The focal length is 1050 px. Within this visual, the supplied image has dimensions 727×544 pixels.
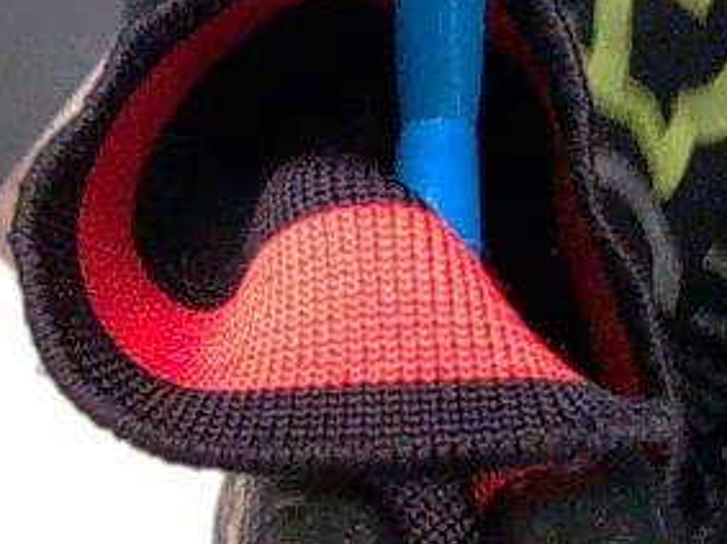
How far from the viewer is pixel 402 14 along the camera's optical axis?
0.316 feet

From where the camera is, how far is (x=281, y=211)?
9.9 cm

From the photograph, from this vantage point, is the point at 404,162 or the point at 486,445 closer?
the point at 486,445

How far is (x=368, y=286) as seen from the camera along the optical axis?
8.5cm

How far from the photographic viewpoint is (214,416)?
0.08 metres

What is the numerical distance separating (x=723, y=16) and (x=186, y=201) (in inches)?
4.25

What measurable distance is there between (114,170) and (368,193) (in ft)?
0.08

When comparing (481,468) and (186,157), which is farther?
(186,157)

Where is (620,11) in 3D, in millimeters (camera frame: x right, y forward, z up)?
(45, 190, 45)

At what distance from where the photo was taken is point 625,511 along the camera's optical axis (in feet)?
0.22

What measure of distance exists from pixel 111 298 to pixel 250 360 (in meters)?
0.02

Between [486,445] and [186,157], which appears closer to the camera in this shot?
[486,445]

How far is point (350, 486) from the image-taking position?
7.2cm

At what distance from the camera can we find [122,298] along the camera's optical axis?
0.09 m

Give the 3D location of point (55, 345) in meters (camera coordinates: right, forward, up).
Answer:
(-0.026, 0.087, -0.006)

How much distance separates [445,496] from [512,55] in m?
0.05

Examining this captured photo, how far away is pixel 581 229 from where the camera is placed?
0.11 meters

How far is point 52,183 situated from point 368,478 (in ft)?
0.14

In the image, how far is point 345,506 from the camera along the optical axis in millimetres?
71

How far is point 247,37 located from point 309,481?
0.164 ft

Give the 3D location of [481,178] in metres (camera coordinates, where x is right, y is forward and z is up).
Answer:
(0.012, 0.110, 0.009)
